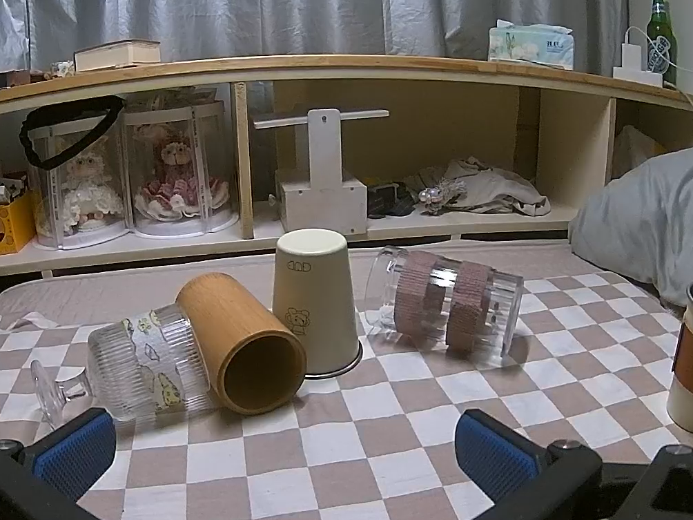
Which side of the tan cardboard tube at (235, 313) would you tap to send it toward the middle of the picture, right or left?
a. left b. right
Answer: a. left
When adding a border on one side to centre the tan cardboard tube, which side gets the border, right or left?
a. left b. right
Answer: a. left
